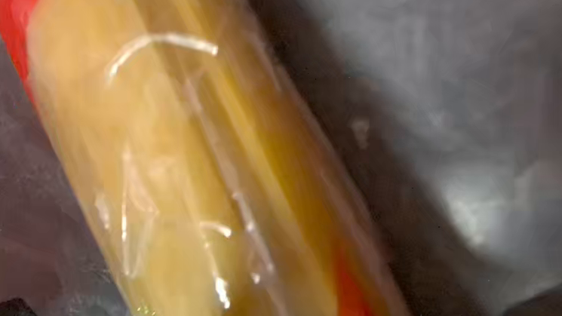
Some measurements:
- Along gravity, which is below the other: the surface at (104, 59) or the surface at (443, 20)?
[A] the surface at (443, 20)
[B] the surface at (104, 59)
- [A] the surface at (443, 20)
